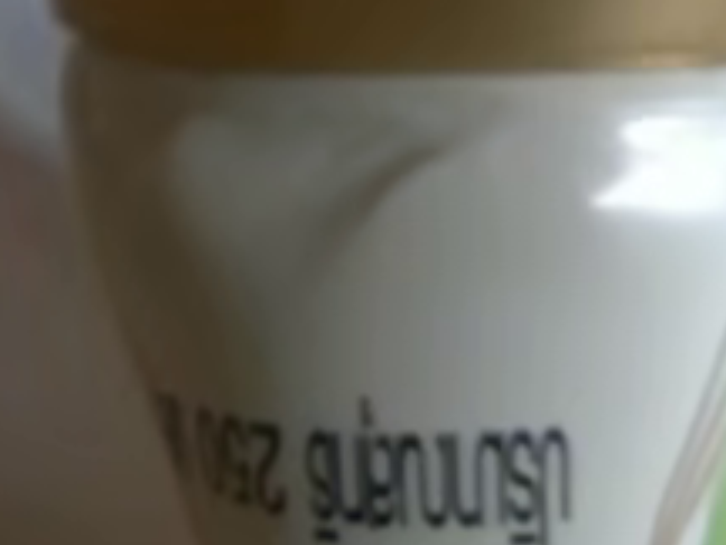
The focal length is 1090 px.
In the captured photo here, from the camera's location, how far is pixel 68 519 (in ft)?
0.79

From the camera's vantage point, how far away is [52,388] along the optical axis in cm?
24.2

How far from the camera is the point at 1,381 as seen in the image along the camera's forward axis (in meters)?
0.24

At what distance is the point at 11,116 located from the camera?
241mm

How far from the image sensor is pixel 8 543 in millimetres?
234

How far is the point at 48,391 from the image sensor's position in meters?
0.24

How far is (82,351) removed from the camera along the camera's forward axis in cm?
24.7

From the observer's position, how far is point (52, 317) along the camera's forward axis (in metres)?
0.24
